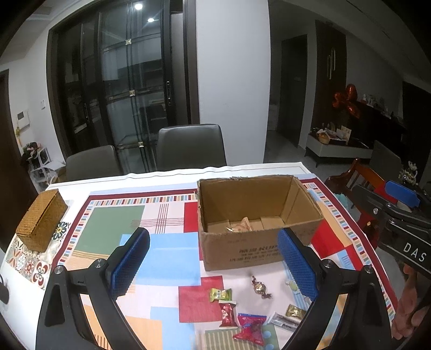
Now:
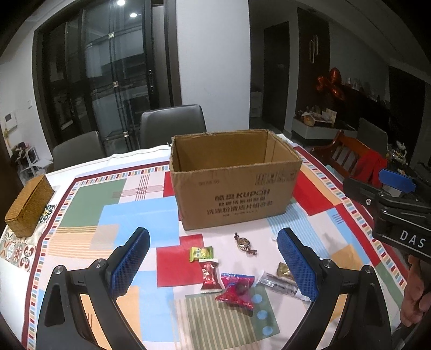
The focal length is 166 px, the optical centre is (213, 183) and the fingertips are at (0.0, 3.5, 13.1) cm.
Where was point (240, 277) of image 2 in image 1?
[254, 317]
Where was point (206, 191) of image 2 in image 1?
[233, 247]
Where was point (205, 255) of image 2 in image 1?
[224, 297]
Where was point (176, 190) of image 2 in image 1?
[204, 243]
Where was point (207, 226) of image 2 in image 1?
[227, 268]
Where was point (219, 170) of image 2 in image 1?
[247, 232]
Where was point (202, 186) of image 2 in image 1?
[230, 243]
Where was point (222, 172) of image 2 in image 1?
[250, 234]
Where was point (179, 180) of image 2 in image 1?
[208, 239]
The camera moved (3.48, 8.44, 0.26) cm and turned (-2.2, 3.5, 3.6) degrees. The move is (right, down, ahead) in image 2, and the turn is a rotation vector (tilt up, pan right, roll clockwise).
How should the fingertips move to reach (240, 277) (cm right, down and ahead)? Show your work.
Match in image 1: (254, 317)
Lens distortion: too large to triangulate
Depth by eye ≈ 23.6 cm
Right of the camera ≈ 4.4 cm
Down from the camera ≈ 15.4 cm
From the fingertips = (right, down, depth) - fingertips = (4.4, 15.4, 23.6) - (0.0, 3.5, 13.1) = (4.4, 11.9, 10.5) cm
Would closing now pinch that exact spot? no
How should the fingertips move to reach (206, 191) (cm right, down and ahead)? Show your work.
Match in image 1: (233, 247)
Lens distortion: too large to triangulate
Depth by eye ≈ 27.3 cm
Right of the camera = (x - centre x) * depth / focal length = (206 - 213) * 27.3 / 166 = -1.2 cm
Down from the camera = (y - centre y) * depth / focal length = (191 - 183) * 27.3 / 166 = 1.3 cm
From the fingertips = (right, down, depth) - fingertips = (-1.2, 1.3, 27.3) - (0.0, 3.5, 13.1) = (-1.2, -2.2, 14.2) cm
Would closing now pinch that exact spot? no
